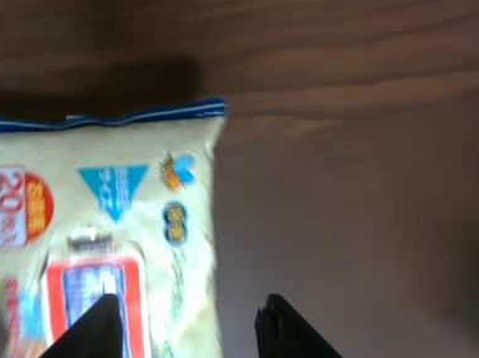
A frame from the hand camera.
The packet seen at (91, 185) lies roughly 0.097 meters from the fingertips.
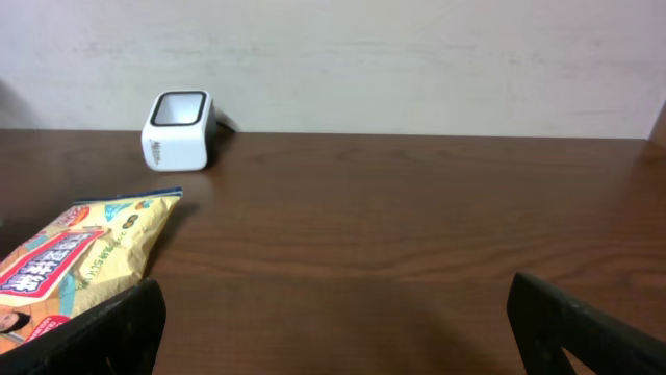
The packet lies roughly 0.293 meters from the fingertips.
